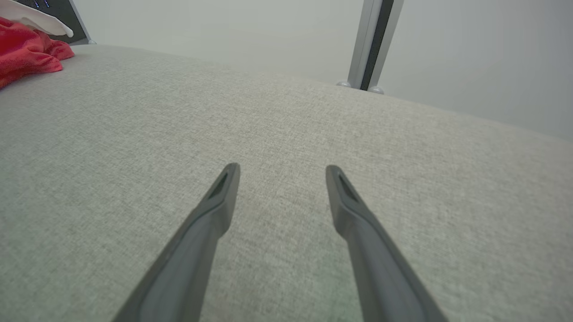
Is the distance from the camera to the metal post seen at [373, 40] smaller than the distance from the camera to the spot at [168, 64]?
no
distance from camera to the spot at [151, 236]? Use cm. No need to be exact. Reply in plain English.
Depth: 11 cm.
What distance separates the spot at [78, 233] from the camera? Use cm. No need to be exact. Reply in plain English.
The spot at [78, 233] sits about 11 cm away.
Need depth of the spot at [391, 276] from the camera. Use cm. No need to be exact. Reply in plain English.
Maybe 6 cm.
How far apart, point to point, are the metal post seen at [373, 40] and the spot at [151, 236]? Use cm. No need to be exact. Reply in plain English.
Straight line: 53 cm.
